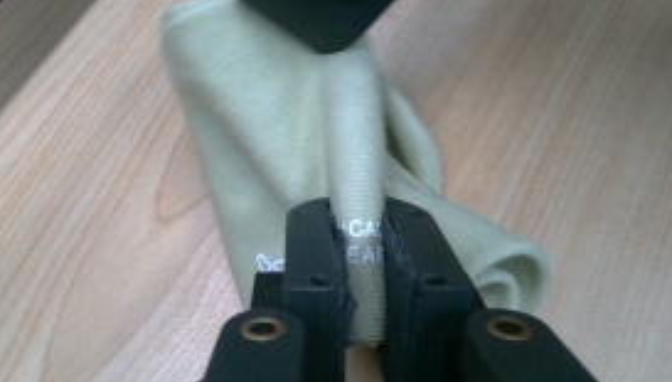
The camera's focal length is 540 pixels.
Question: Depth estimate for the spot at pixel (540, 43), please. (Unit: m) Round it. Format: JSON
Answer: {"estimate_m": 0.16}

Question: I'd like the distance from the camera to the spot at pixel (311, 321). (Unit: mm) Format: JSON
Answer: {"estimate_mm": 73}

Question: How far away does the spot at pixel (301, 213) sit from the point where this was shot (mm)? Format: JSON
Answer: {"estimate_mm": 93}

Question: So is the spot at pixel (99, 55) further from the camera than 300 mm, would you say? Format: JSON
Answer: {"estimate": false}

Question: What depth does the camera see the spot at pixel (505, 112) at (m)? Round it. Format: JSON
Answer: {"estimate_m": 0.15}

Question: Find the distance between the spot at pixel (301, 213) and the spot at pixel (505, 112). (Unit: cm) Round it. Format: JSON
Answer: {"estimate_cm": 8}

